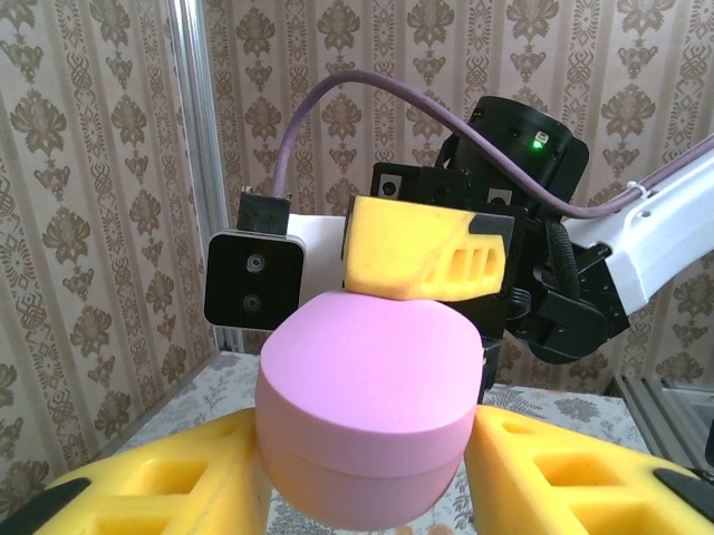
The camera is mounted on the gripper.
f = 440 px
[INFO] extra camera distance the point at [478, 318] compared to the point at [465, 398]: 3.8 inches
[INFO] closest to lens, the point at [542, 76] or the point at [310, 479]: the point at [310, 479]
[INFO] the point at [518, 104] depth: 8.9 inches
